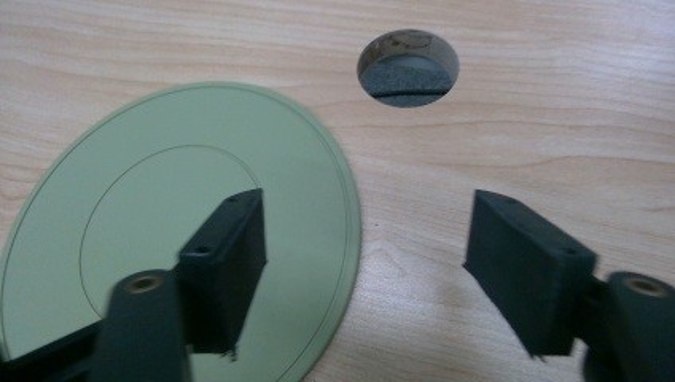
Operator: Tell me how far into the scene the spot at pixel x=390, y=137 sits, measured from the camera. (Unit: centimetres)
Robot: about 15.8 cm
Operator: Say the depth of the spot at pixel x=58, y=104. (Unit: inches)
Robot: about 7.6 in
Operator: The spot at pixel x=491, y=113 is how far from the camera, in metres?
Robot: about 0.156 m
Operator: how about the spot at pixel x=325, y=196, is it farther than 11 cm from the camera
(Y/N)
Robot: Y
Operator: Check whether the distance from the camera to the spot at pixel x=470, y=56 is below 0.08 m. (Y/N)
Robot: N
